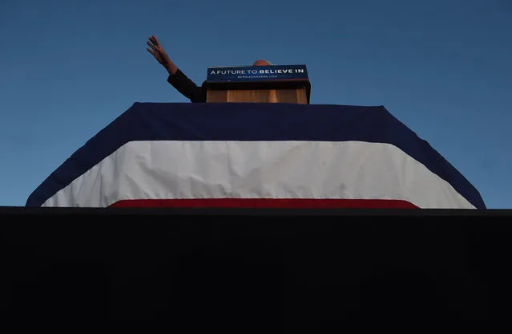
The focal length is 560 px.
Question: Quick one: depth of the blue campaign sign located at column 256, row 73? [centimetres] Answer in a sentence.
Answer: The camera is separated from the blue campaign sign located at column 256, row 73 by 339 cm.

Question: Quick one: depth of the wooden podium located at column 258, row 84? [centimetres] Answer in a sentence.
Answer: The camera is separated from the wooden podium located at column 258, row 84 by 340 cm.

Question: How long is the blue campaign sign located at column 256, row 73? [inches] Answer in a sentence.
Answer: In the real world, the longest dimension of the blue campaign sign located at column 256, row 73 is about 24 in.

